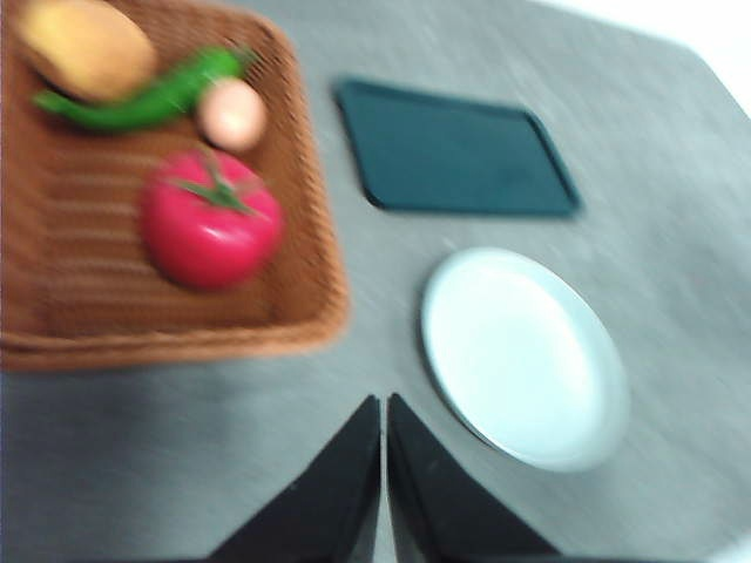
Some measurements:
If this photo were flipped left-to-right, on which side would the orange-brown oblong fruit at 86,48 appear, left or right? right
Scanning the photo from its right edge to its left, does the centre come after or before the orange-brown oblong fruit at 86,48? before
